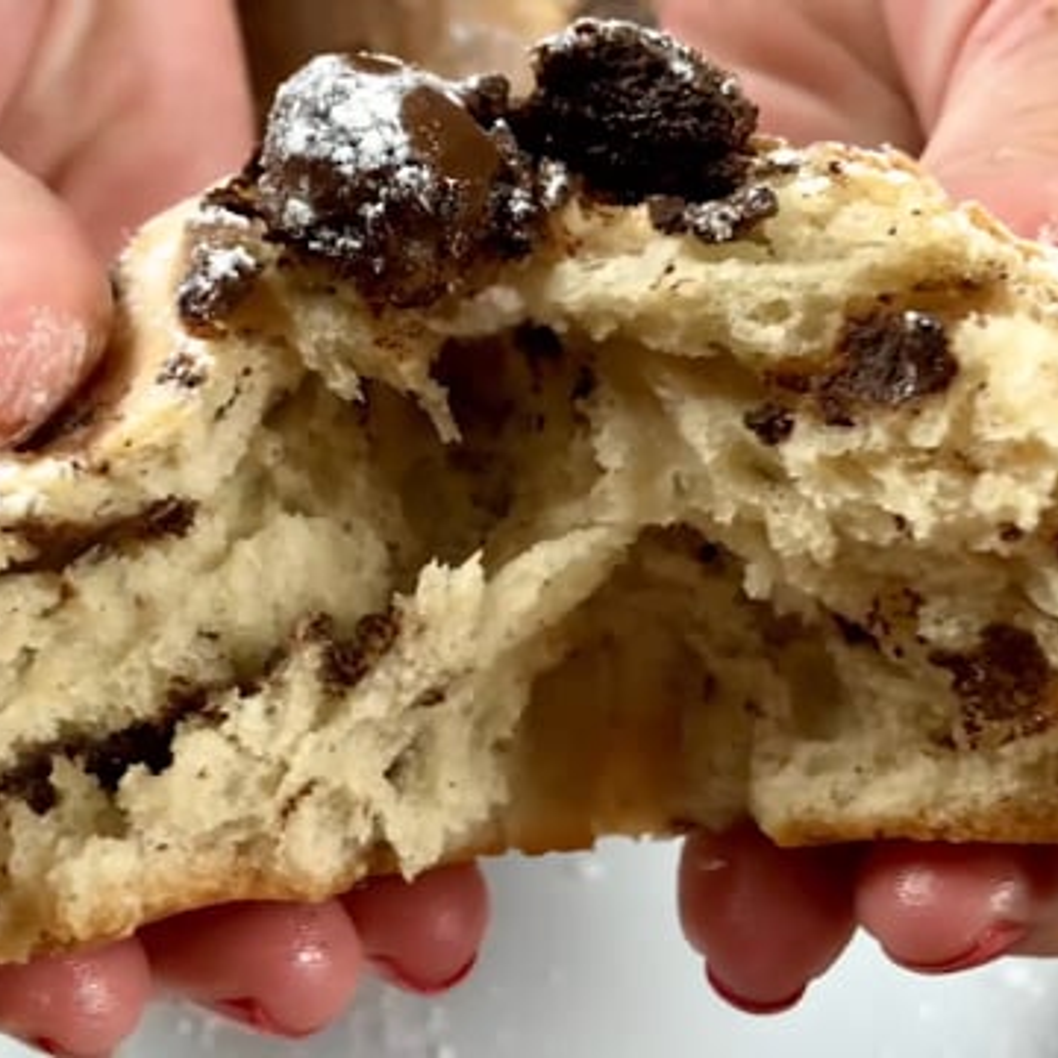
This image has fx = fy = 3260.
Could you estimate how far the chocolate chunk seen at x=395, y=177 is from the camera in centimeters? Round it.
I'd say 23 cm.

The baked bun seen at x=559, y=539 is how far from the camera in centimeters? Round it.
Close to 25 cm.

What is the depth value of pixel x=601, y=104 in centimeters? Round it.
Depth: 24 cm.

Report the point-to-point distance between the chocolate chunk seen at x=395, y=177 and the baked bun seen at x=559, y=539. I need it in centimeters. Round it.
Close to 4 cm.

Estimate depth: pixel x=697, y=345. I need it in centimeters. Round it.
The depth is 24 cm.

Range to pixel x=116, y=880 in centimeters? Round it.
25 cm, roughly.

